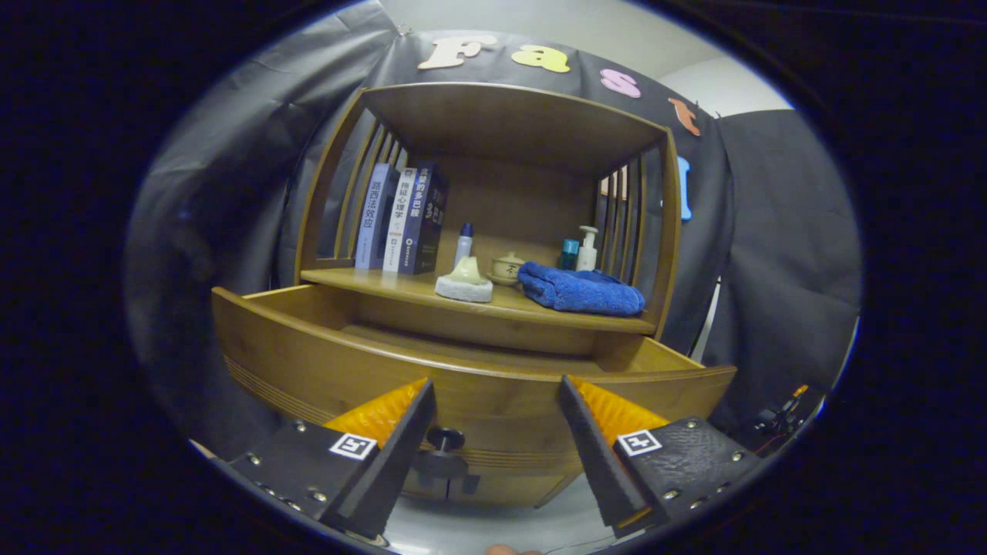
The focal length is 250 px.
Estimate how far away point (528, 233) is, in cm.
63.9
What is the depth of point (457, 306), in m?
0.30
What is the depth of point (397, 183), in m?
0.47
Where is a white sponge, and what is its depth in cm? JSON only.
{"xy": [453, 290], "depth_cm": 30.4}
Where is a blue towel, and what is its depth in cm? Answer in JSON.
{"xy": [564, 290], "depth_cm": 32.5}
